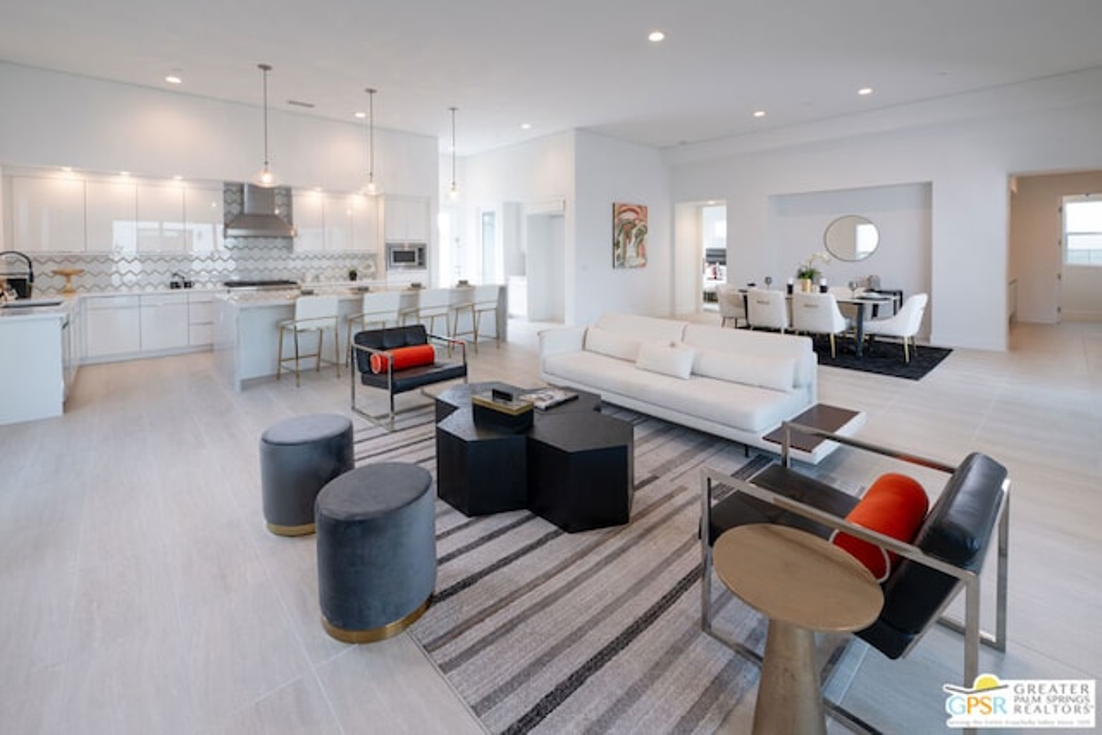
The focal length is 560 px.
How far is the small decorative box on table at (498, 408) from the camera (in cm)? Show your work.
Opposite edges: (471, 406), (534, 414)
Physical size ≈ 35.5 cm
Apparent size = √((534 - 471)² + (414 - 406)²) = 64 px
Distance from the camera = focal length × physical size / apparent size = 560 × 35.5 / 64 = 310.6 cm
